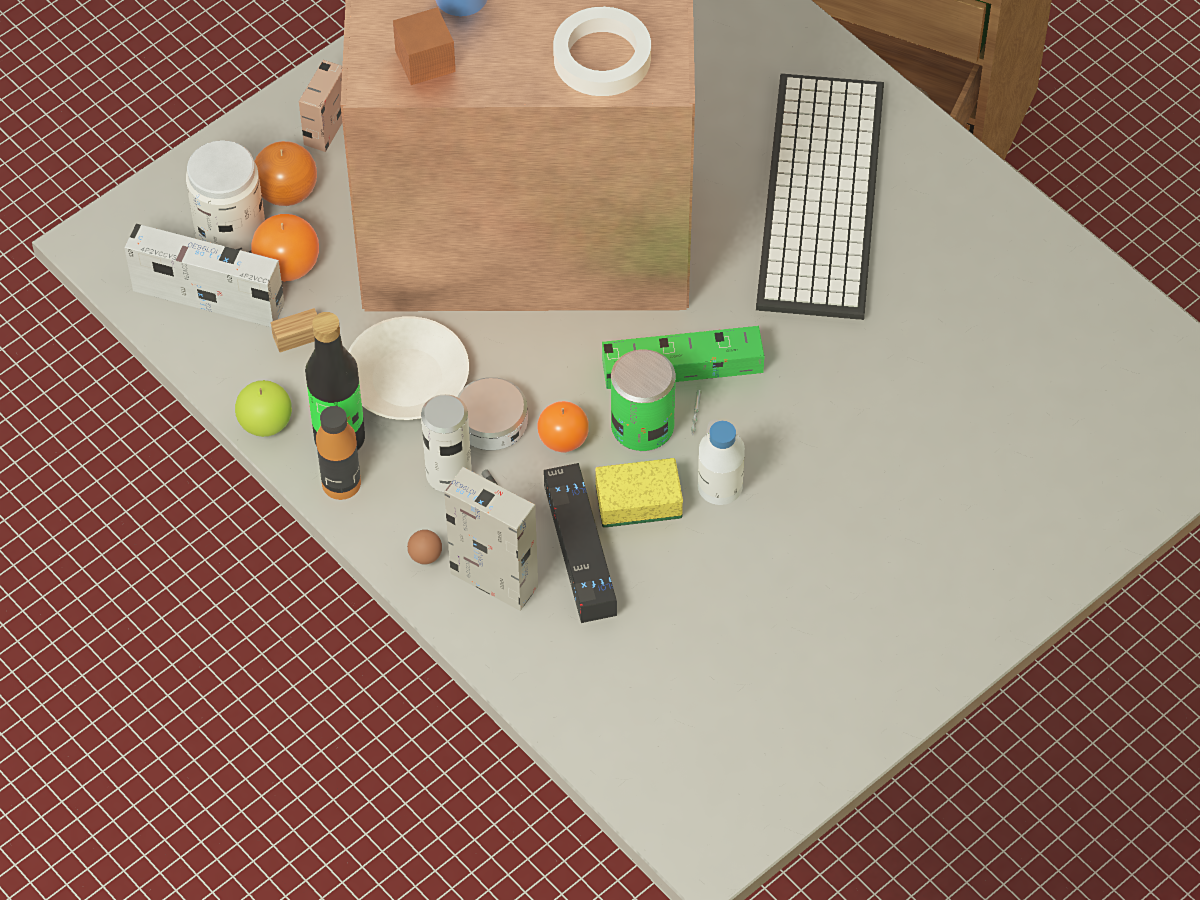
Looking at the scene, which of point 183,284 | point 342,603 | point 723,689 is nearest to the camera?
point 723,689

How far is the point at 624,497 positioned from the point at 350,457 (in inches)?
12.44

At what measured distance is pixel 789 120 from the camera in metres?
4.28

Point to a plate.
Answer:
(408, 365)

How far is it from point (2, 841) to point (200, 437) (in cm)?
70.1

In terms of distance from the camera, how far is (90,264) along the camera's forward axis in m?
4.18

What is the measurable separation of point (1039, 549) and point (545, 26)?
82.0 cm

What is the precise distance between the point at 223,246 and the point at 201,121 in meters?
1.38

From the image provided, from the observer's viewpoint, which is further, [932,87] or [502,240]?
[932,87]

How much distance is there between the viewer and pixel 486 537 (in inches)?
150.44

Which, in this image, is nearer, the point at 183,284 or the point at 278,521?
the point at 183,284

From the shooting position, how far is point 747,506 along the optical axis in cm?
399.0

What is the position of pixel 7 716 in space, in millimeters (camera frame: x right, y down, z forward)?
(-832, 374, 4850)

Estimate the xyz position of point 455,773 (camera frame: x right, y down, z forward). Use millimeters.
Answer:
(-201, 449, 4799)

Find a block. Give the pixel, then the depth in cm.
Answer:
(293, 330), 409.1 cm

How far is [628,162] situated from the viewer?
389.8 centimetres

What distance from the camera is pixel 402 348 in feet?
13.47

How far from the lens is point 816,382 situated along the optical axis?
4.08 m

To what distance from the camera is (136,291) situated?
415.6 cm
